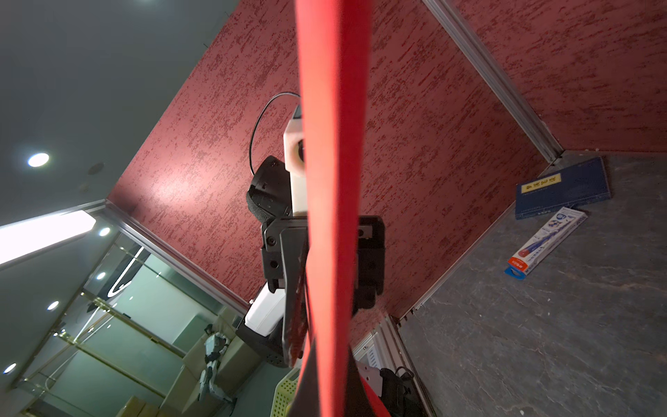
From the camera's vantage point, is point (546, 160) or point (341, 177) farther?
point (546, 160)

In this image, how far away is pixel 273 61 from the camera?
63.1 centimetres

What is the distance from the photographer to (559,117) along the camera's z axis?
642mm

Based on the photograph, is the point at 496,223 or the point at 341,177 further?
the point at 496,223

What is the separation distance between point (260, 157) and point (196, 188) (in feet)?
0.695

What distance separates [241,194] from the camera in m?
0.710

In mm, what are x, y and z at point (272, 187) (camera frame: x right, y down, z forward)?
(-63, -18, 257)

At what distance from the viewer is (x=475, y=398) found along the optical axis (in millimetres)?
484

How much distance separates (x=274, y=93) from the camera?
0.650m

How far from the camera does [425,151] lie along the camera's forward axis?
0.721 meters

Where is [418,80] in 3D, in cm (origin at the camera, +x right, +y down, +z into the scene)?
(25.7, -33.3, 67.4)

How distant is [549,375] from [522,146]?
1.968ft

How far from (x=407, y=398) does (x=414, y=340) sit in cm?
14.8

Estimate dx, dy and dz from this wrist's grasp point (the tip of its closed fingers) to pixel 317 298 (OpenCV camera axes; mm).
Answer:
(-4, -28, -35)

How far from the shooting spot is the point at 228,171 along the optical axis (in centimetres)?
69.2

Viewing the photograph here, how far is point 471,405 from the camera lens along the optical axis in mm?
481

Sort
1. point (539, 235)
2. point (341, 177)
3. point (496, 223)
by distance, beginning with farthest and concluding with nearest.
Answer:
point (496, 223), point (539, 235), point (341, 177)

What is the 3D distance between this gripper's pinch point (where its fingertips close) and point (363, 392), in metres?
0.035

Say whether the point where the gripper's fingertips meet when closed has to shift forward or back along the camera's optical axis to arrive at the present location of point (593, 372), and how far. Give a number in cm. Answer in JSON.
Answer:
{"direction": "forward", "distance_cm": 28.7}

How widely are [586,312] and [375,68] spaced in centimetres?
68.4

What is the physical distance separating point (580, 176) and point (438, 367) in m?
0.575

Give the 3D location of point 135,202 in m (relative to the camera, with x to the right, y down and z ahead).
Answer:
(-0.576, -0.005, 0.692)

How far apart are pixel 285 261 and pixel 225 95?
622 mm

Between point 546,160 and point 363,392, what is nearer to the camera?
point 363,392

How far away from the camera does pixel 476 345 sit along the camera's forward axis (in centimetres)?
54.7

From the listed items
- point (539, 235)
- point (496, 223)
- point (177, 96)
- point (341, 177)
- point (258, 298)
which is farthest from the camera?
point (496, 223)

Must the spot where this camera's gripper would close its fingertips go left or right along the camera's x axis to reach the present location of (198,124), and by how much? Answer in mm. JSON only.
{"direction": "left", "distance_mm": 369}
